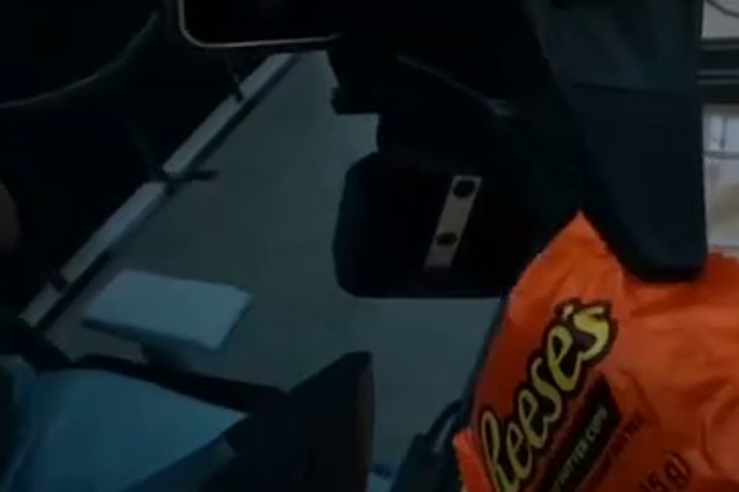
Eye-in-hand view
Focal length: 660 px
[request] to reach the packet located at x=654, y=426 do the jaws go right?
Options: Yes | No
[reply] Yes
